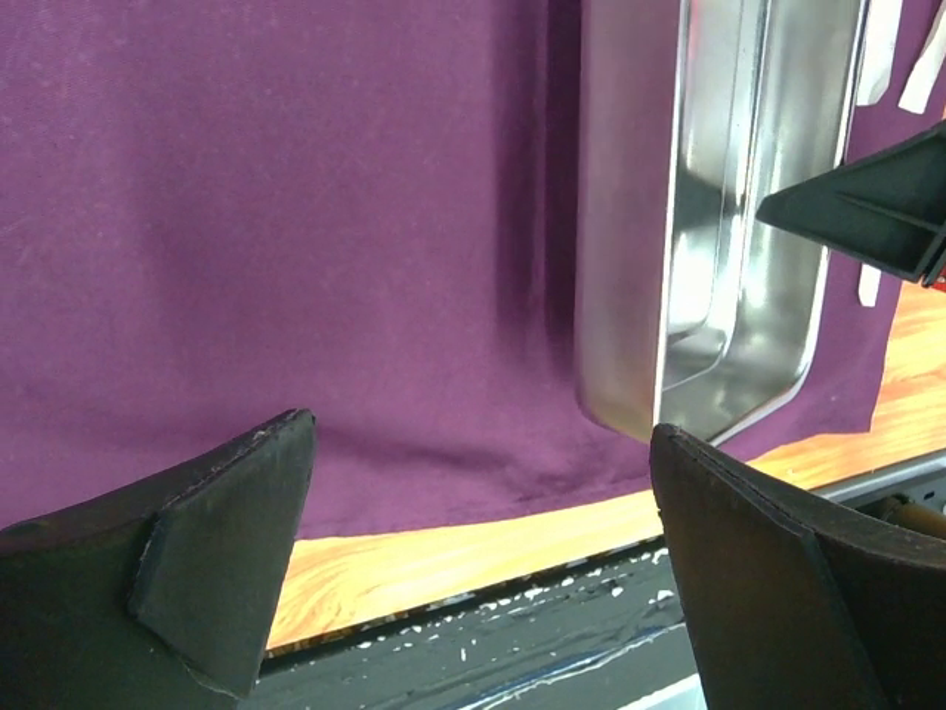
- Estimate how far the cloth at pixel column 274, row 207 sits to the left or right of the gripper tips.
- Left 7.8 centimeters
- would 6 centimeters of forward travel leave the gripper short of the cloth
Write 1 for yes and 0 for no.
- 1
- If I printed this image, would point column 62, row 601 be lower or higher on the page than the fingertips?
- Lower
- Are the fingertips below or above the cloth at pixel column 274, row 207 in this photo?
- Below
